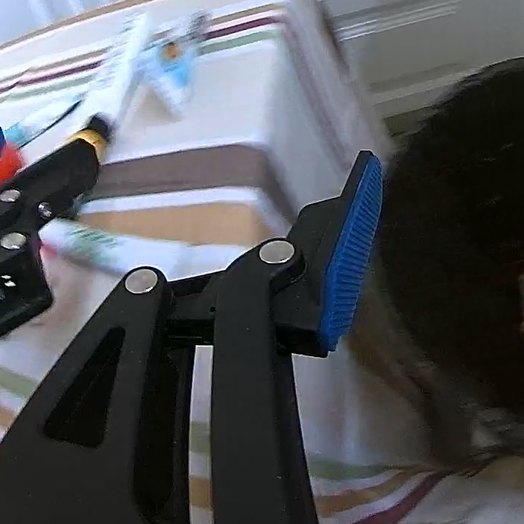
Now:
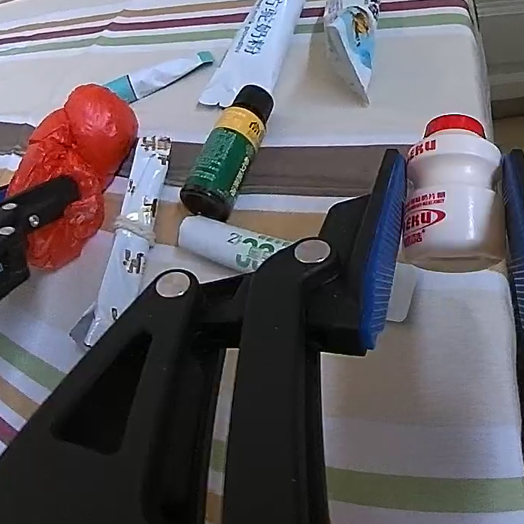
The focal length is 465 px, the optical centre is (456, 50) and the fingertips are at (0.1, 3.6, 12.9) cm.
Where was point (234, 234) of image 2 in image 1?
[87, 233]
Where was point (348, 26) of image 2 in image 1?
[154, 56]
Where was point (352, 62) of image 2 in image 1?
[163, 85]
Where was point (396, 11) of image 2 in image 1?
[220, 37]
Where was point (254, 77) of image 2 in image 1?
[103, 109]
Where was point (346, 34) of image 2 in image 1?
[153, 63]
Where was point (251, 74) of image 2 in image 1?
[101, 107]
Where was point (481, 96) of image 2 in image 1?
[272, 102]
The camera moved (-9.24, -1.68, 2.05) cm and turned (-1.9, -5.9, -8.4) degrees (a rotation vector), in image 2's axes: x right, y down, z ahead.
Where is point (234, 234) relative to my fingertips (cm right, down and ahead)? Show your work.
In image 1: (87, 233)
Lens distortion: too large to triangulate
Depth by eye ~ 15.4 cm
Right of the camera ~ -8.6 cm
Down from the camera ~ 7.1 cm
Offset = (right, down, depth) - fingertips = (-8.6, 7.1, 15.4) - (0.1, 3.6, 12.9) = (-8.7, 3.5, 2.5) cm
Between the fingers? no
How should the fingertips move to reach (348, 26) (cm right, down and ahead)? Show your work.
In image 1: (154, 56)
Lens distortion: too large to triangulate
Depth by eye ~ 22.5 cm
Right of the camera = (x - centre x) * depth / focal length = (348 - 456) * 22.5 / 465 = -5.2 cm
Down from the camera = (y - centre y) * depth / focal length = (26 - 50) * 22.5 / 465 = -1.2 cm
Offset = (right, down, depth) - fingertips = (-5.2, -1.2, 22.5) - (0.1, 3.6, 12.9) = (-5.3, -4.8, 9.6) cm
Between the fingers? no
